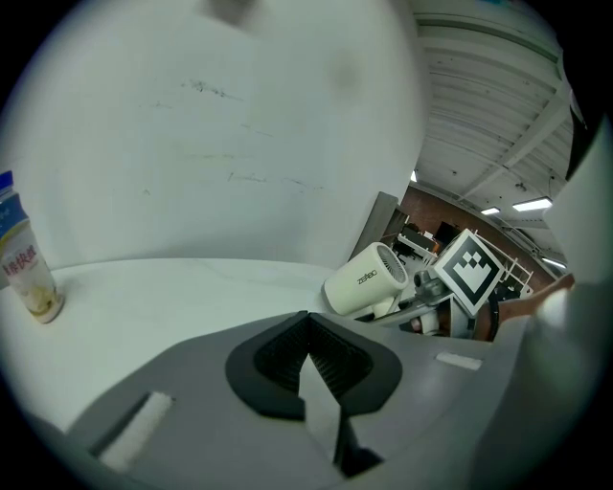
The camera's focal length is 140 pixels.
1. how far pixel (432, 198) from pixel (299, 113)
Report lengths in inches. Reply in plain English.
The real-world distance between pixel (432, 198) and pixel (299, 113) is approximately 281.4 in.
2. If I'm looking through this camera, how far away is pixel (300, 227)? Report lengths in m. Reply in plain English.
Relative to the camera, pixel (300, 227) sits at a depth of 0.501 m.
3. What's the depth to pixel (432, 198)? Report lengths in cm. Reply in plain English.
The range from the camera to pixel (432, 198) is 483.0 cm.
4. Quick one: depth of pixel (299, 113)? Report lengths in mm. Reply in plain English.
The distance between the lens and pixel (299, 113) is 285 mm.
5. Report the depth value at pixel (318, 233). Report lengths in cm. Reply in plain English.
Pixel (318, 233) appears at a camera distance of 60.7 cm.
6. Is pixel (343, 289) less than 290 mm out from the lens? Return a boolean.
True
